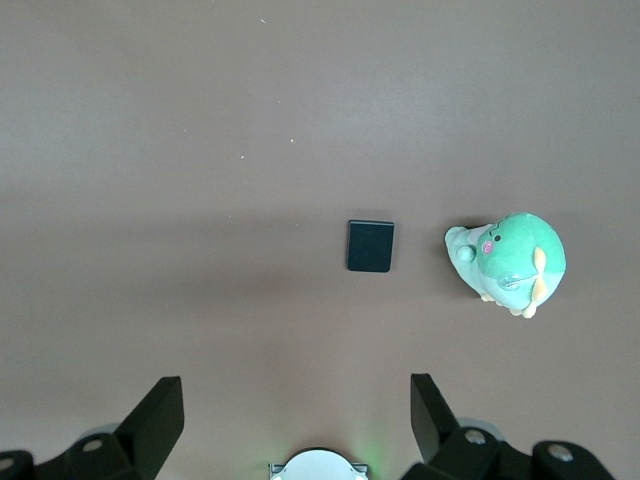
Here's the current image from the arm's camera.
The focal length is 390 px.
**At a 5 cm opening, is the phone narrow enough for the gripper fingers? Yes or no?**
no

**To place the phone at the plush, which direction across the image would it travel, left or right?**
right

